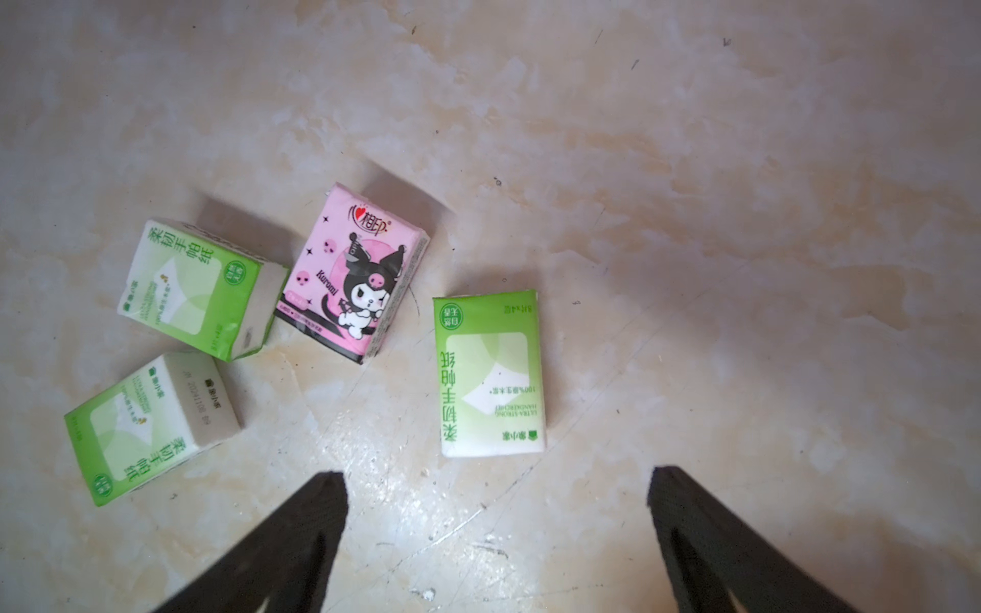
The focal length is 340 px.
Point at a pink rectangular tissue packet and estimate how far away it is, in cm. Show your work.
Position in the image: (352, 273)
Endpoints: (319, 341), (382, 209)
Size in the image = √((382 − 319)² + (341 − 209)²) = 146 px
Physical size ≈ 7.0 cm
Distance from the camera = focal length × physical size / size in the image = 340 × 7.0 / 146 = 16.3 cm
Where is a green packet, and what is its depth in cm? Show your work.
Position in the image: (492, 401)
Endpoints: (440, 377), (540, 371)
Size in the image = √((540 − 440)² + (377 − 371)²) = 100 px
Physical size ≈ 4.8 cm
Distance from the camera = focal length × physical size / size in the image = 340 × 4.8 / 100 = 16.3 cm
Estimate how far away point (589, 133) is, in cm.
19.0
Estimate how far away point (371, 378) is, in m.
0.199
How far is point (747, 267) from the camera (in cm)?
17.8
